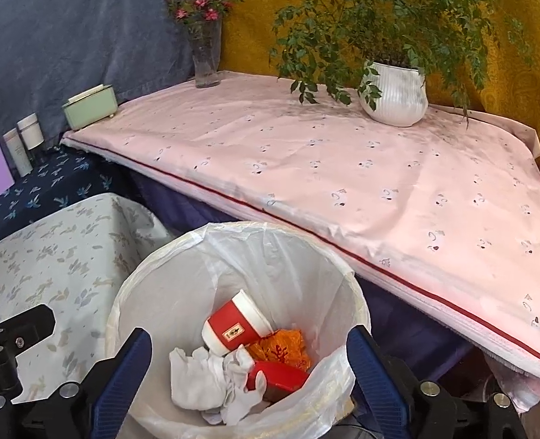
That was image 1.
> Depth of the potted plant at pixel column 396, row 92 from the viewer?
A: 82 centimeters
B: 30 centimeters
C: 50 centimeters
C
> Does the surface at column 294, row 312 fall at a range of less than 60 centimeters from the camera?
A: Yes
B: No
A
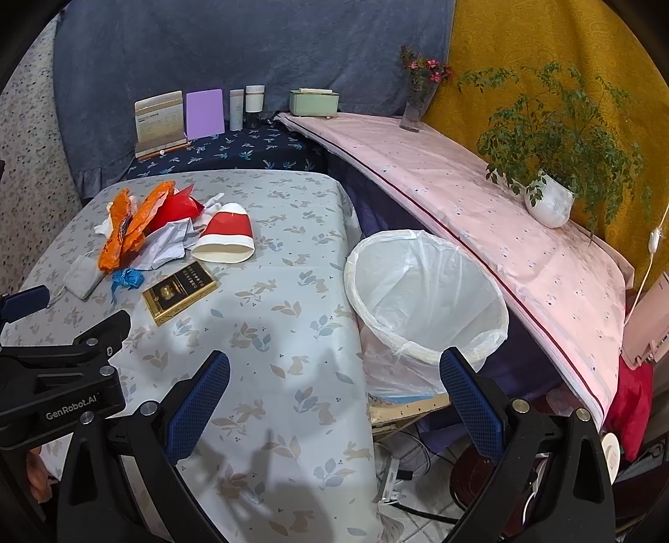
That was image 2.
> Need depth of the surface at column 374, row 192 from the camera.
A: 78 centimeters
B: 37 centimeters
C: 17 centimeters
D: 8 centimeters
A
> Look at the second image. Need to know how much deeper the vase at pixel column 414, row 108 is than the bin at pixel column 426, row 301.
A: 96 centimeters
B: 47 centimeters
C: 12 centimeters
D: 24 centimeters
B
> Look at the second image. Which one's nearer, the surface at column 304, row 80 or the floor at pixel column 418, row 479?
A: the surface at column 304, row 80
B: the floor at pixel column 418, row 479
B
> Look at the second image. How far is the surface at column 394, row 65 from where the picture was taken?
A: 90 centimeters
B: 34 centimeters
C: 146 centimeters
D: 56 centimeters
A
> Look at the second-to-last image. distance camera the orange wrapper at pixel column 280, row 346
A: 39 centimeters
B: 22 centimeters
A
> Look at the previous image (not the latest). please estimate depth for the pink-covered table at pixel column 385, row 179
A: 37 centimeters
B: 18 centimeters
A
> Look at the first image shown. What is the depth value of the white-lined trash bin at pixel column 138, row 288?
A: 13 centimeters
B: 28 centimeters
B
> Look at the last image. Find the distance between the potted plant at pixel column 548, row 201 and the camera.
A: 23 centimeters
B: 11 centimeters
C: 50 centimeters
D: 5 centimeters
C
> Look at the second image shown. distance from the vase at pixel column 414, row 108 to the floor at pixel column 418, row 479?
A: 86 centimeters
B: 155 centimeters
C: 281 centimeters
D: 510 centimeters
B
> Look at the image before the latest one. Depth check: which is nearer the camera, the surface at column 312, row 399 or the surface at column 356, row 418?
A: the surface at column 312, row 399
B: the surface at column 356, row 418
A
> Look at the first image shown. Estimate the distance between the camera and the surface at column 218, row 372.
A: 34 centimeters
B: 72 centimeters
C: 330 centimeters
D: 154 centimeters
A
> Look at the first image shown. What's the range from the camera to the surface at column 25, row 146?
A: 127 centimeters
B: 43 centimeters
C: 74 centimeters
C
